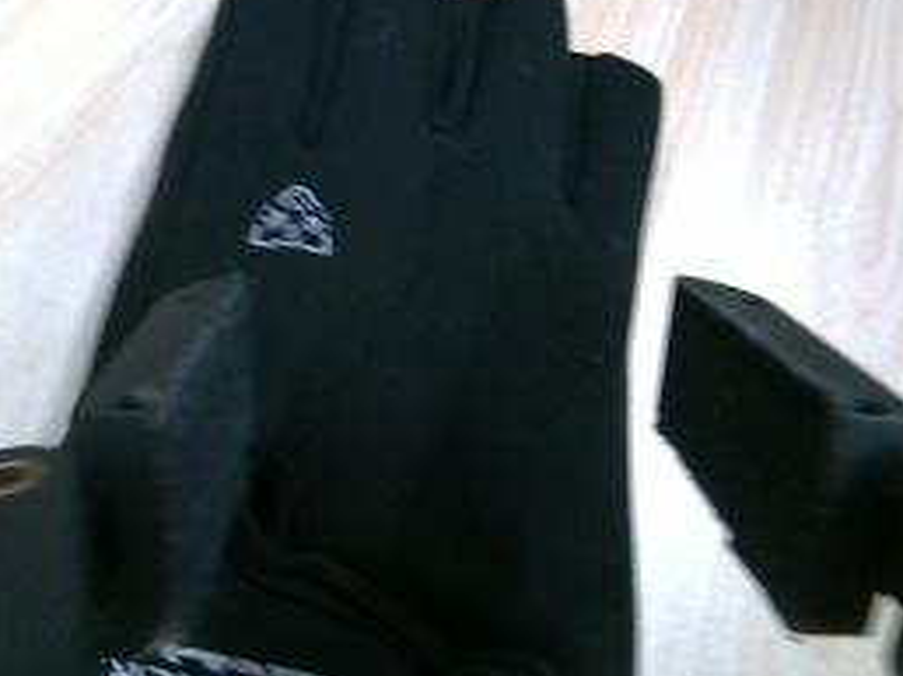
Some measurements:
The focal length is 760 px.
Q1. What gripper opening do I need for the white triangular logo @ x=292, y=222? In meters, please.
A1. About 0.015 m.

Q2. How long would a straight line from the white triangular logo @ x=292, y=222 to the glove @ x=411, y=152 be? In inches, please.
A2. About 1.3 in.

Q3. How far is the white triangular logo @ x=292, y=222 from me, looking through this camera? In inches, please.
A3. About 6.2 in.

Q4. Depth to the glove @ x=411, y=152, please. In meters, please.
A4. About 0.169 m.

